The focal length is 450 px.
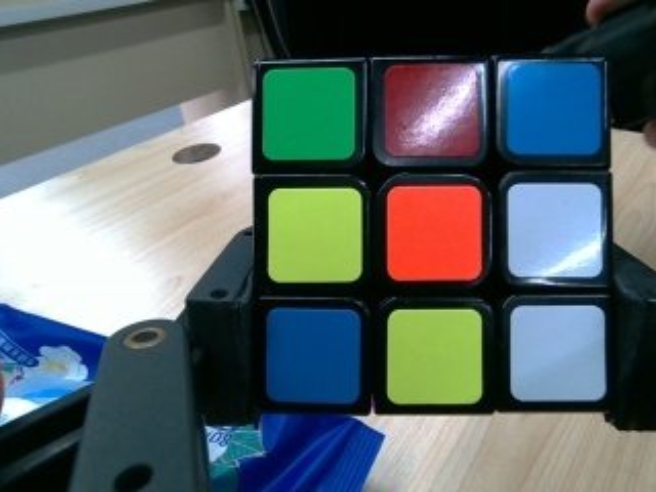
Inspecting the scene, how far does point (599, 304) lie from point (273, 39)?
63.82 inches

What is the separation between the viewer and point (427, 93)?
77 millimetres

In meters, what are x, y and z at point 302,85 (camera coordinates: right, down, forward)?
(-0.004, -0.028, 0.079)

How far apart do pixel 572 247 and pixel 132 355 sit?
7.5cm

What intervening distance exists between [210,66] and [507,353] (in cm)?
189.6

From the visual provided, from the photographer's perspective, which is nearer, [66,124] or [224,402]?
[224,402]

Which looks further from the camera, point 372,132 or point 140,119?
point 140,119

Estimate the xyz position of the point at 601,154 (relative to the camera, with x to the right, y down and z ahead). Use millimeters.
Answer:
(48, -16, 74)

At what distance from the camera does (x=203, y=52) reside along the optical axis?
5.669ft

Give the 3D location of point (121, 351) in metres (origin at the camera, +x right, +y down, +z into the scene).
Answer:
(-0.031, 0.016, 0.071)

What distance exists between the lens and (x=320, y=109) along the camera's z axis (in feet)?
0.260

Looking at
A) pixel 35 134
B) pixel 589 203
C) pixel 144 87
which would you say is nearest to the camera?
pixel 589 203

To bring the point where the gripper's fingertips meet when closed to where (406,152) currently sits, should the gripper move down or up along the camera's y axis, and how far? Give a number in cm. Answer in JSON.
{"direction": "up", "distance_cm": 1.8}

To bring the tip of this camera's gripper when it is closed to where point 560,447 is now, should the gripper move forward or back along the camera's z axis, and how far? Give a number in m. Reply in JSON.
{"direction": "forward", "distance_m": 0.066}

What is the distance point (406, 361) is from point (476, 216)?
28 millimetres

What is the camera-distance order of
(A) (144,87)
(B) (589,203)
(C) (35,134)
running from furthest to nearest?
(A) (144,87)
(C) (35,134)
(B) (589,203)

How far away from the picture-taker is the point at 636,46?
154mm

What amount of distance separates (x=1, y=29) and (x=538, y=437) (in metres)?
1.613

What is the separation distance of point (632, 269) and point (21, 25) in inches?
64.91

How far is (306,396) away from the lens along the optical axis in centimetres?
8.1

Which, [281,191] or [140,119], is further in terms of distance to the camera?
[140,119]

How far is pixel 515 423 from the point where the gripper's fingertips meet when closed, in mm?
125

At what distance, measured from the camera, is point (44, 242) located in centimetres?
36.1

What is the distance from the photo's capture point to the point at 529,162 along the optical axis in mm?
75

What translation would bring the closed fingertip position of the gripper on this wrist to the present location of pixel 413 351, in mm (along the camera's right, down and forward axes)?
(-5, 17, -32)

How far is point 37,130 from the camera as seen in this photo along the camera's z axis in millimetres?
1415

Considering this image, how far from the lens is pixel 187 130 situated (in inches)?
21.02
